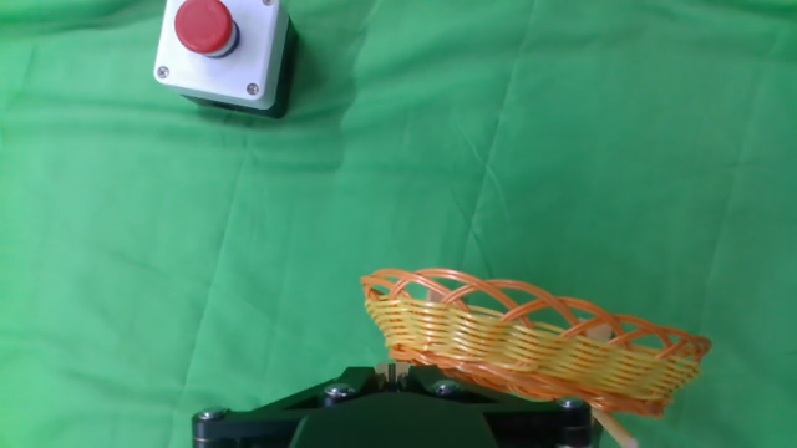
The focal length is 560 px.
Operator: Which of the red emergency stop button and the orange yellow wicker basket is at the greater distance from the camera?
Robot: The red emergency stop button.
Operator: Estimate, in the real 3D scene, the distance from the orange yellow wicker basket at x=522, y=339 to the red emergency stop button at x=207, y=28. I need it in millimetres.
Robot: 253mm.
